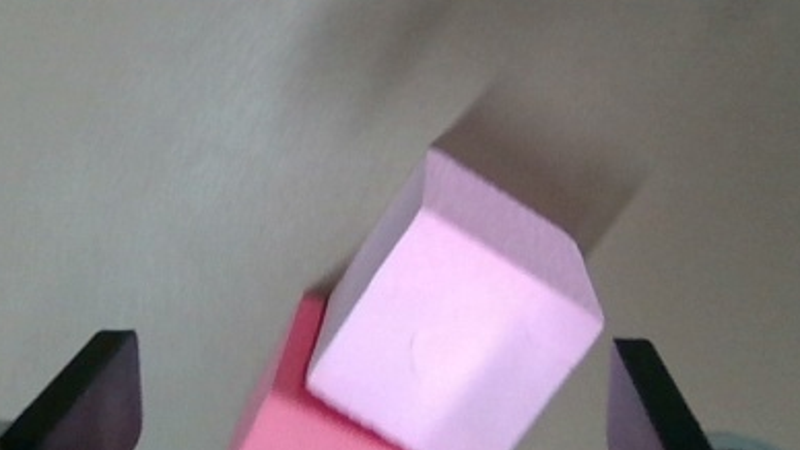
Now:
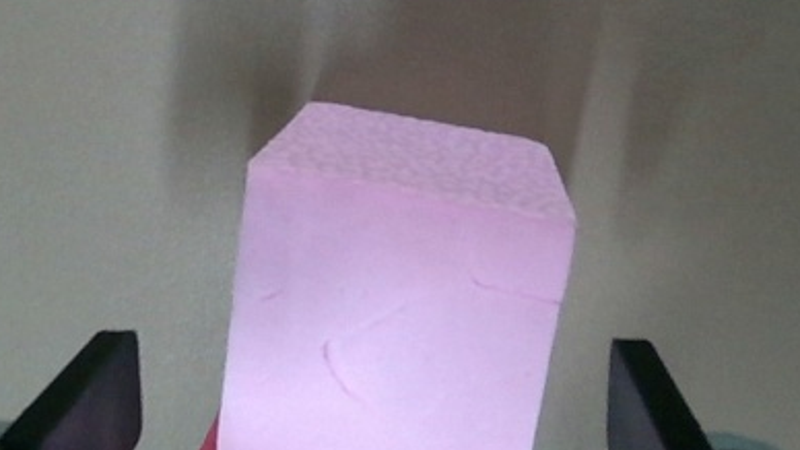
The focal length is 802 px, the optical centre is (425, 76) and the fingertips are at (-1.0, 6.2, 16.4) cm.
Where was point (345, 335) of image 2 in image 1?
[428, 333]
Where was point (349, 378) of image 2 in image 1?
[419, 362]
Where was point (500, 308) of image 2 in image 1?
[534, 355]
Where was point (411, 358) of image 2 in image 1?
[464, 365]
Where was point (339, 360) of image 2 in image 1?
[417, 348]
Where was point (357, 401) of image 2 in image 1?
[417, 378]
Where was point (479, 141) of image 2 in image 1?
[540, 224]
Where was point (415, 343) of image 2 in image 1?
[471, 357]
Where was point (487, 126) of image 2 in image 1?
[548, 215]
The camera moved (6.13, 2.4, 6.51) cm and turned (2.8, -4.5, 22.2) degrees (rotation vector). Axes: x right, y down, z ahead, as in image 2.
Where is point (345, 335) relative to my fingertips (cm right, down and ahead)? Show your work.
Match in image 1: (428, 333)
Lens distortion: small
Without the rotation = (428, 333) rotated by (-2.8, 4.5, -22.2) degrees = (597, 345)
Disparity in x = 597 − 345 = 252 px
Pixels from centre = 597 − 425 = 172 px
Depth = (focal length × move right − pixels from centre × move ahead) ÷ disparity = (802 × 6.13 − 172 × 6.51) ÷ 252 = (4916.26 − 1119.72) ÷ 252 = 3796.54 ÷ 252 = 15.1 cm
Right of the camera = (x − centre x) × depth ÷ focal length = (345 − 425) × 15.1 ÷ 802 = -1.5 cm
Down from the camera = (y − centre y) × depth ÷ focal length = (335 − 76) × 15.1 ÷ 802 = 4.9 cm
Offset = (right, down, depth) − fingertips = (-1.5, 4.9, 15.1) − (-1.0, 6.2, 16.4) = (-0.5, -1.3, -1.3) cm
Between the fingers? maybe
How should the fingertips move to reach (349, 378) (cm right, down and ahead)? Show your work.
Match in image 1: (419, 362)
Lens distortion: small
Without the rotation = (419, 362) rotated by (-2.8, 4.5, -22.2) degrees = (600, 377)
Disparity in x = 600 − 349 = 251 px
Pixels from centre = 600 − 425 = 175 px
Depth = (focal length × move right − pixels from centre × move ahead) ÷ disparity = (802 × 6.13 − 175 × 6.51) ÷ 251 = (4916.26 − 1139.25) ÷ 251 = 3777.01 ÷ 251 = 15.0 cm
Right of the camera = (x − centre x) × depth ÷ focal length = (349 − 425) × 15.0 ÷ 802 = -1.4 cm
Down from the camera = (y − centre y) × depth ÷ focal length = (378 − 76) × 15.0 ÷ 802 = 5.6 cm
Offset = (right, down, depth) − fingertips = (-1.4, 5.6, 15.0) − (-1.0, 6.2, 16.4) = (-0.4, -0.6, -1.4) cm
Between the fingers? yes
